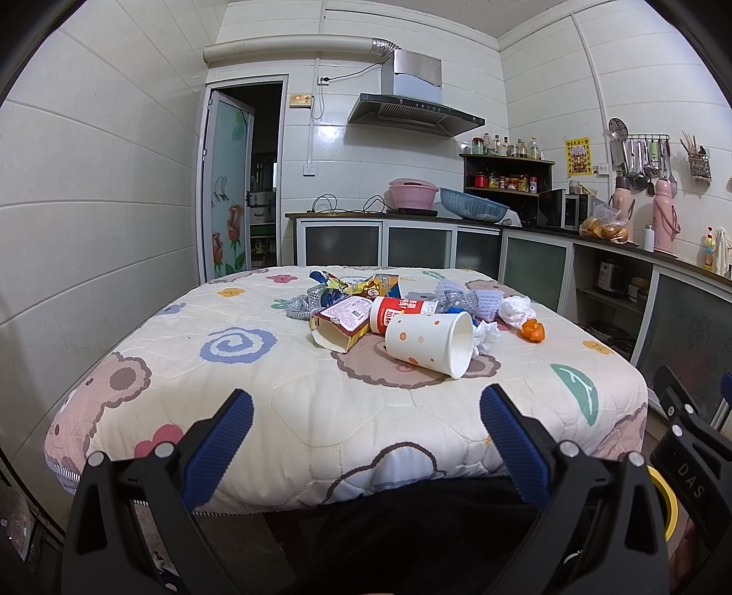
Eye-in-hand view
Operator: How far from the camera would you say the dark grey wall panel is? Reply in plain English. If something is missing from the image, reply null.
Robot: null
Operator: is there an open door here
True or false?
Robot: True.
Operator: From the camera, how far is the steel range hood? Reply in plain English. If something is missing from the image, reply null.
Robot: It's about 159.3 cm away.
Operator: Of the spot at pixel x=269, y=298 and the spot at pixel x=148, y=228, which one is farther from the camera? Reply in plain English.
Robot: The spot at pixel x=148, y=228 is the more distant one.
